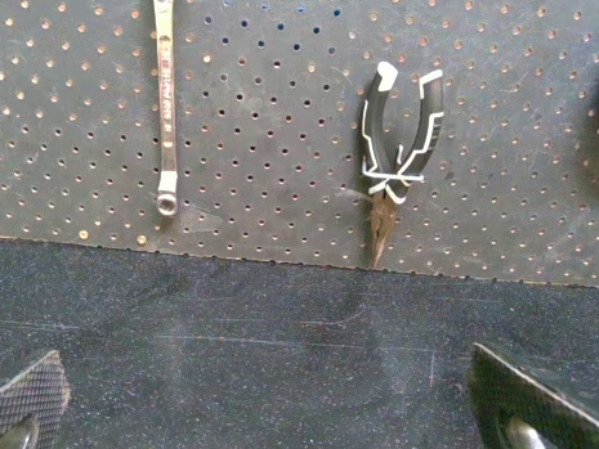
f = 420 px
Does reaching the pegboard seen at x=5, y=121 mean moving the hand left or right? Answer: Going by the photo, left.
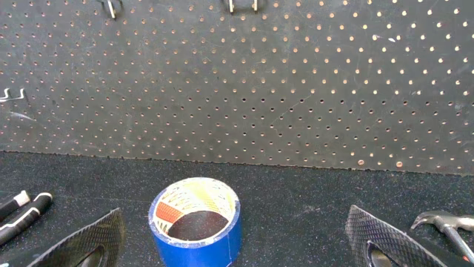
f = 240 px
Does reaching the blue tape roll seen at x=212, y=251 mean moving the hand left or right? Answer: Going by the photo, left.
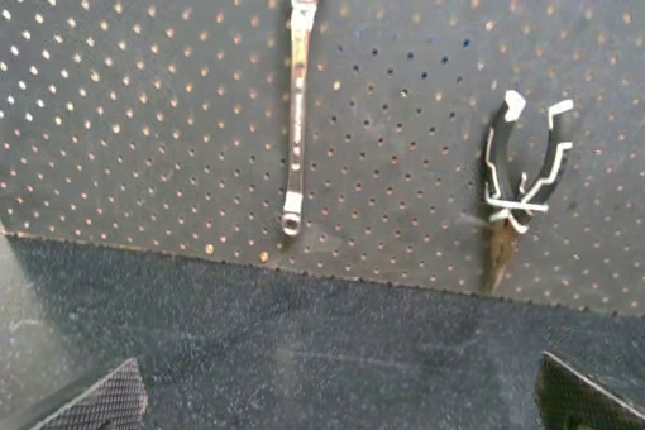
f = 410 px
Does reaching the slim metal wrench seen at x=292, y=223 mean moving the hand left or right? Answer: Going by the photo, left.
